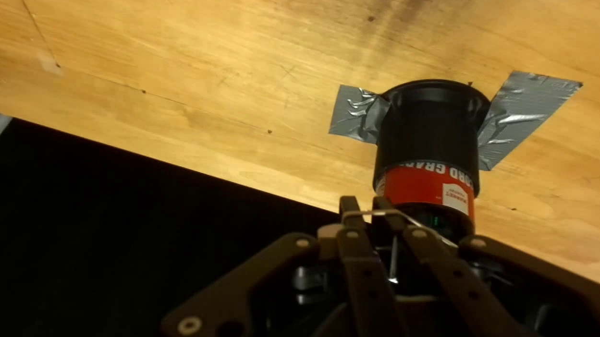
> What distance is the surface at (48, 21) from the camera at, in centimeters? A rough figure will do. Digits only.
31
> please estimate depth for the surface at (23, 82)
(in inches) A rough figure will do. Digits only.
16
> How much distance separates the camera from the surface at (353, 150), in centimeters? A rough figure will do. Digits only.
38
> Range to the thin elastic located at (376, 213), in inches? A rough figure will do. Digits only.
6
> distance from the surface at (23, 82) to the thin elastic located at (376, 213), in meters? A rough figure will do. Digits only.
0.44
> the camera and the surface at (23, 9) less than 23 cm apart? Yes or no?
no
